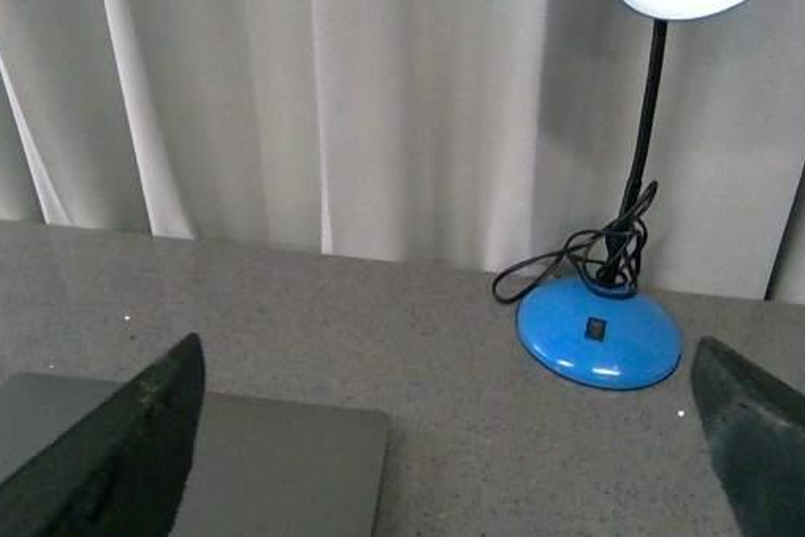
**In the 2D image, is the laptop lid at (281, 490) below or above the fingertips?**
Below

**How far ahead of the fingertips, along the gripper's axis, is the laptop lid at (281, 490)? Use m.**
0.188 m

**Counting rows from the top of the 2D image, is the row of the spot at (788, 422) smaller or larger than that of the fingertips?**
Larger

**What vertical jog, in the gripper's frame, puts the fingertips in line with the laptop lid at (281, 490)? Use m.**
Down by 0.294 m

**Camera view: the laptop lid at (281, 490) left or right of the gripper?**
Left

